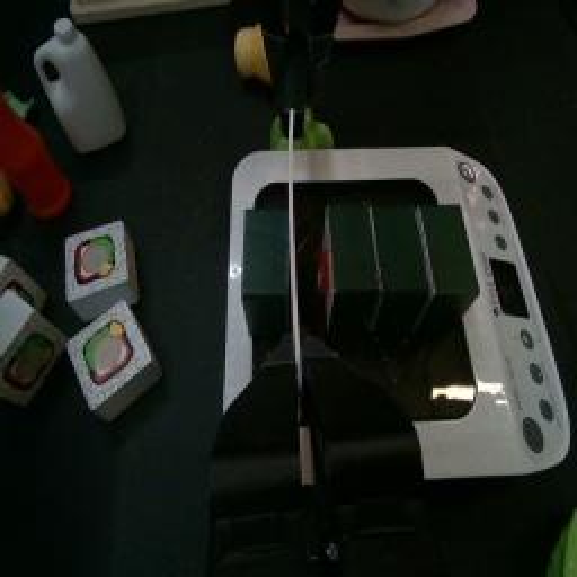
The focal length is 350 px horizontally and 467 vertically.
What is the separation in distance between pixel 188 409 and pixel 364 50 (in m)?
0.27

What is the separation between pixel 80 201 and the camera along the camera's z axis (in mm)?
247

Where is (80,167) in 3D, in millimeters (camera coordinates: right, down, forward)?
(-154, -68, 258)

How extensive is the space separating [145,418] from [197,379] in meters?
0.03

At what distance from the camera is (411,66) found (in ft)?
0.99

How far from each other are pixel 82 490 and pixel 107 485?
0.50 inches

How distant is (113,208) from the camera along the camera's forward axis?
24.5 centimetres

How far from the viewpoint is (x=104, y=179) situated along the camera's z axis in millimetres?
254

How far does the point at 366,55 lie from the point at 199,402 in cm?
25.7

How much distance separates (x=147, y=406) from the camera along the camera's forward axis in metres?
0.20

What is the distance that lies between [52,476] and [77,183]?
5.94 inches

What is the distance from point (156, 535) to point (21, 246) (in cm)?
17.1

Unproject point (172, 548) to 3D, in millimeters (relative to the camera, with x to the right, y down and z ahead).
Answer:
(-58, 95, 173)

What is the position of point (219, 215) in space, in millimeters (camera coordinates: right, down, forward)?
(-49, -40, 248)

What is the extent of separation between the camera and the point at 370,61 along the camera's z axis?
0.30m

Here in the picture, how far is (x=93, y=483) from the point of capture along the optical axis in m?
0.18

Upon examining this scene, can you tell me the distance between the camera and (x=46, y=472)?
18.6 cm

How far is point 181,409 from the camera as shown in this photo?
19.7 centimetres

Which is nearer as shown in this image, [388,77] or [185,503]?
[185,503]
